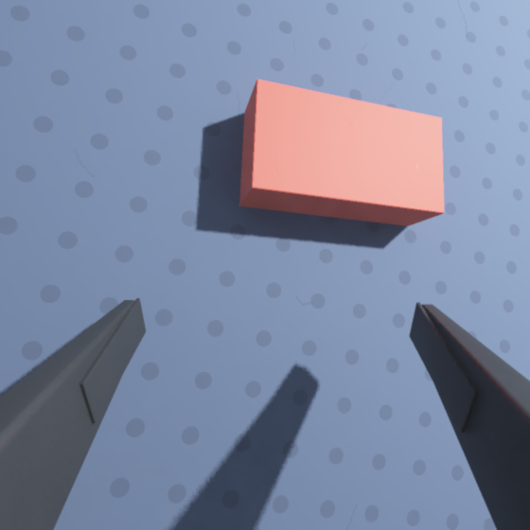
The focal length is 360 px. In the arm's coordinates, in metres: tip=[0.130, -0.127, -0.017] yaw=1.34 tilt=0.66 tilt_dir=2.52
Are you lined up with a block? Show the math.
Block: at (340, 157)
Spot straight below the gripper: (259, 316)
Gap right in the image ≈ 0.026 m
Gap up in the image ≈ 0.061 m
Image right, in the arm's axes = (cos(yaw), sin(yaw)) = (cos(1.34), sin(1.34)) = (0.229, 0.973)
Image up, in the arm's axes = (-sin(yaw), cos(yaw)) = (-0.973, 0.229)
Move = gap right × image right + gap up × image up = 0.026 × (0.229, 0.973) + 0.061 × (-0.973, 0.229) = (-0.053, 0.039) m
Goal = tip + move = (0.130, -0.127) + (-0.053, 0.039) = (0.077, -0.088) m
Distance to move = √((-0.053)² + 0.039²) = 0.066 m
Lined up (within 0.02 m)? 0.066 ≥ 0.02, so no
